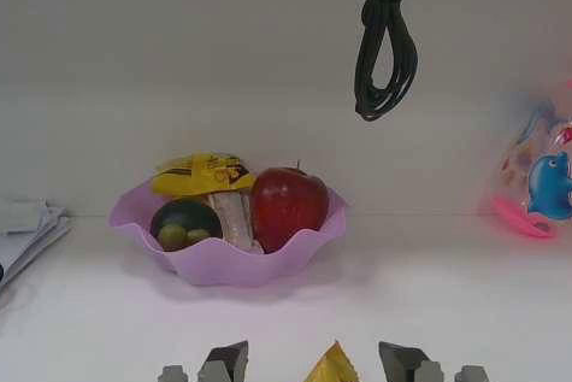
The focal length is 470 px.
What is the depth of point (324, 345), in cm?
34.1
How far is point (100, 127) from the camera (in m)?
0.499
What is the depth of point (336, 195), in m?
0.462
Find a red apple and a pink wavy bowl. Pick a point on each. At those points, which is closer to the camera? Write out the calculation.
Red apple: at (287, 204), depth ≈ 42.9 cm
Pink wavy bowl: at (230, 253), depth ≈ 36.4 cm
Depths: 36.4 < 42.9
Closer: pink wavy bowl
